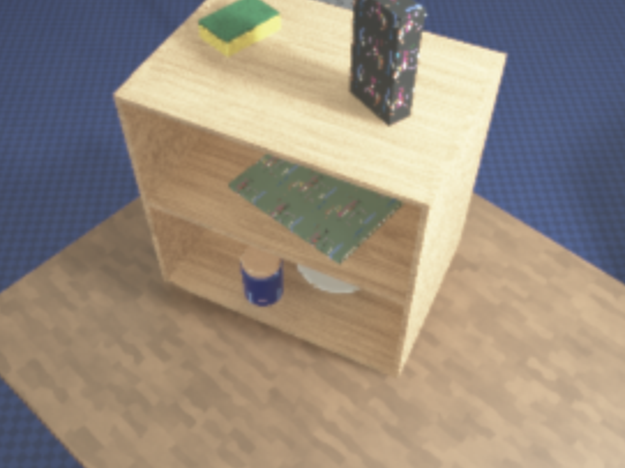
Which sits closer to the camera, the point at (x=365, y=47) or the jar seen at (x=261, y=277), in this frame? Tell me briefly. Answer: The point at (x=365, y=47).
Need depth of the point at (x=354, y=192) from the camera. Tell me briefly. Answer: Estimated at 116.7 cm.
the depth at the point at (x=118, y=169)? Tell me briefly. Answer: The point at (x=118, y=169) sits about 279.0 cm away.
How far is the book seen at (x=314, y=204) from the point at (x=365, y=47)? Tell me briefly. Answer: Just about 30.4 cm.
